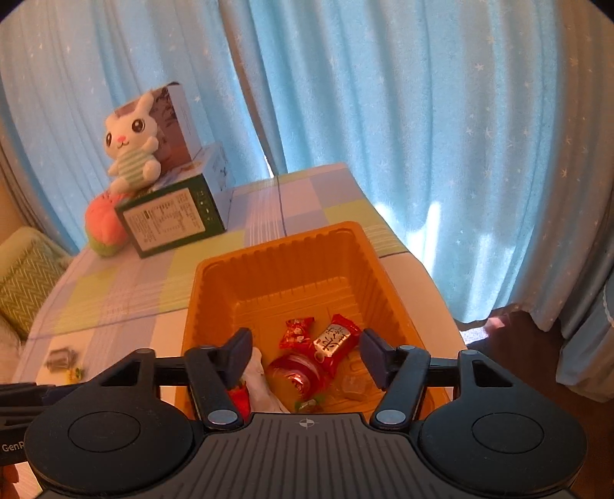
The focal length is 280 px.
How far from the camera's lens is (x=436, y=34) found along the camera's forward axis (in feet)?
1.508

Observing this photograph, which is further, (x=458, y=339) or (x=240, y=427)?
(x=458, y=339)

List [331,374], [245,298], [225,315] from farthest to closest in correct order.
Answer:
[245,298], [225,315], [331,374]

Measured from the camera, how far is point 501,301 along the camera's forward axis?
96.4cm

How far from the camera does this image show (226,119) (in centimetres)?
62.9

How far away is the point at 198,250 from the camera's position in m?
0.508

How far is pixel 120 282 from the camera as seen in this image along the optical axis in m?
0.488

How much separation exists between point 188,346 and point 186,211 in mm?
314

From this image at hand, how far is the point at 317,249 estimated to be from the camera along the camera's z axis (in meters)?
0.363

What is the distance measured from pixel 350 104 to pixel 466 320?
890 millimetres

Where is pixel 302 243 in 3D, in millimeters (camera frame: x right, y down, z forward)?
(-3, -28, 359)

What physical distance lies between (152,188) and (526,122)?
2.832 ft

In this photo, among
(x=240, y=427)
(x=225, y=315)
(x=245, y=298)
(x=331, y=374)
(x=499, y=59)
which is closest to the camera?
(x=240, y=427)

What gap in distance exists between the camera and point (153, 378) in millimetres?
69

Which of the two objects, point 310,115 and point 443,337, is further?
point 310,115

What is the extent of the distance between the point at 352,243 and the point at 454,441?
0.310m

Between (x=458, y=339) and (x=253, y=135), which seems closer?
(x=458, y=339)

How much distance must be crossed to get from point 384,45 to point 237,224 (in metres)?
0.532

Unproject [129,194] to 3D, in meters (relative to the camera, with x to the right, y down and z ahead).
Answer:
(-0.352, -0.143, 0.489)

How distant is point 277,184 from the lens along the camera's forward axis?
66.2 cm

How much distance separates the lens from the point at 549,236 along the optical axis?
2.464 feet

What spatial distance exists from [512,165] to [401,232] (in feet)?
1.300

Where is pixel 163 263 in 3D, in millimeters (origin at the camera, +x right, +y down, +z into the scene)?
(-270, -5, 502)
